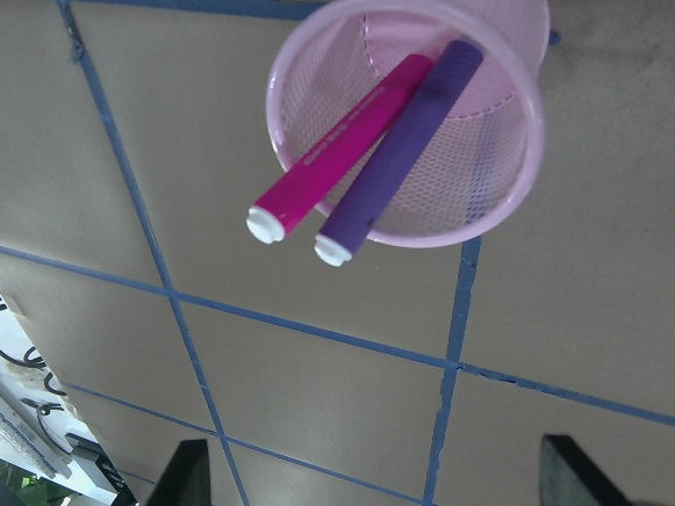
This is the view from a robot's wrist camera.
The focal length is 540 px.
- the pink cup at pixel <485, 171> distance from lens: 8.3 in.
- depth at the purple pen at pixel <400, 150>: 6.4 in.
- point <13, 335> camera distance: 27.5 in.
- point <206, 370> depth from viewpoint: 20.9 in.
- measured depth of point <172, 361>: 21.3 in.
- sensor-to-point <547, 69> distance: 9.4 in.
